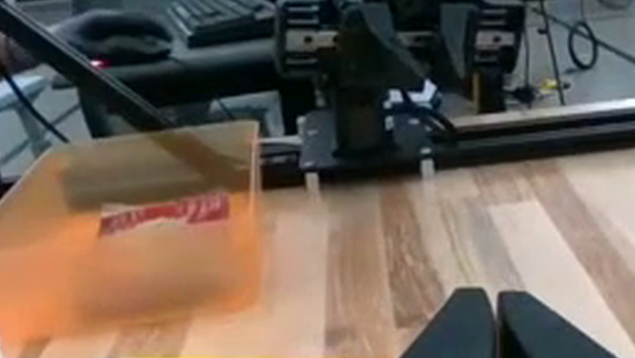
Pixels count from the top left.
Operator: Kindly provide the distance between the surface at (465, 156) and the surface at (322, 253). (in centimetres) A rough figure will do. Tell me briefly.
Robot: Best guess: 21 cm.
Operator: Can you tell how far the surface at (406, 43) is from the camera? (in centimetres) A rough figure will do. Tell me briefly.
Robot: 58 cm, roughly.
Operator: Estimate the real-world distance between the surface at (406, 43) and the surface at (613, 67). (in centimetres) A rough figure will do. Tell me briefly.
Robot: ~316 cm
Operator: Depth reading at the surface at (480, 319)? (in centimetres) A rough figure will do. Tell me briefly.
Robot: Maybe 9 cm.
